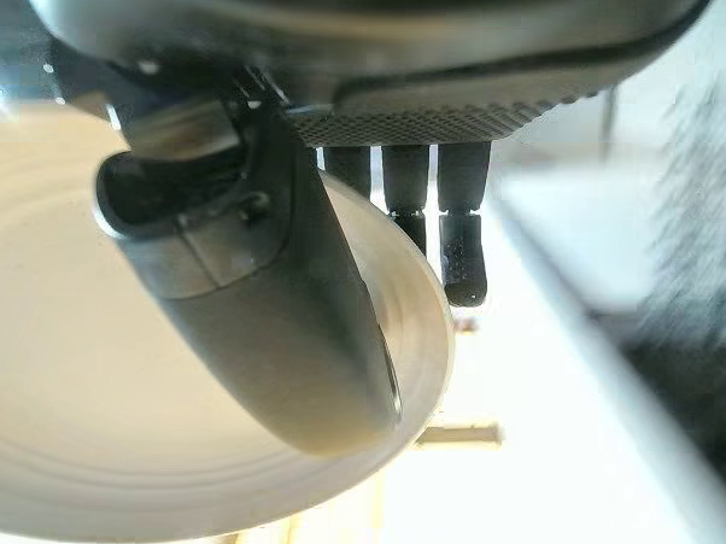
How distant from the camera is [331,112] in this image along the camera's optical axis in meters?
0.066

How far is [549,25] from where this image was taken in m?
0.046

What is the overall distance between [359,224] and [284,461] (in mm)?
131

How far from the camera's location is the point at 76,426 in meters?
0.149

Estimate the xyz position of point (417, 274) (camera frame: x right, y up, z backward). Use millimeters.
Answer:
(16, -1, -108)

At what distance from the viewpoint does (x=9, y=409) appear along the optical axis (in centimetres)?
13.4

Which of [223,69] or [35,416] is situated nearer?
[223,69]

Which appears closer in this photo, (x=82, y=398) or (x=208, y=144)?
(x=208, y=144)

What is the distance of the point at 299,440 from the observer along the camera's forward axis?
0.083 meters

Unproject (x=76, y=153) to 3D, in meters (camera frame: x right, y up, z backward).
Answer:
(-0.069, 0.029, -0.090)

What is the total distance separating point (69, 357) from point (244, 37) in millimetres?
148

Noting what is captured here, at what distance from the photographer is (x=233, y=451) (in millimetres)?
170

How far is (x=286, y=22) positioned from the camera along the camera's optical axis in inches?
1.67

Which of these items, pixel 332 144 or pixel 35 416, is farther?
pixel 35 416

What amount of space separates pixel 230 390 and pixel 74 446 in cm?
13.5

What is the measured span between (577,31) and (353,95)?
31mm

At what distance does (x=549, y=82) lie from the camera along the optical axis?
57 millimetres
